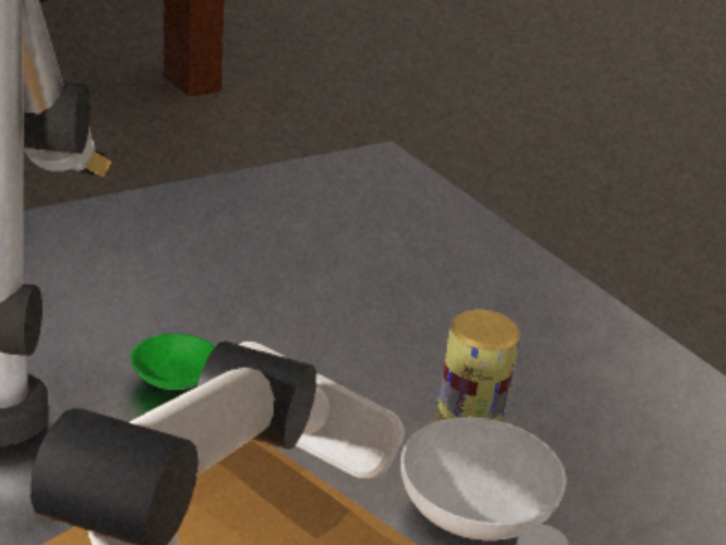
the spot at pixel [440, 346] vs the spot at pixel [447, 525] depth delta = 0.32 m
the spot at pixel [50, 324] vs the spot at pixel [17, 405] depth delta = 0.19 m
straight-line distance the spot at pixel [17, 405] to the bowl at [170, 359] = 0.19 m
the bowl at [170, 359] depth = 1.34 m
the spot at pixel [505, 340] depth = 1.24 m
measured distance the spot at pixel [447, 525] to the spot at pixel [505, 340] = 0.23 m
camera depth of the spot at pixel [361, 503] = 1.17 m
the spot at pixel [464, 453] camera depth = 1.22 m
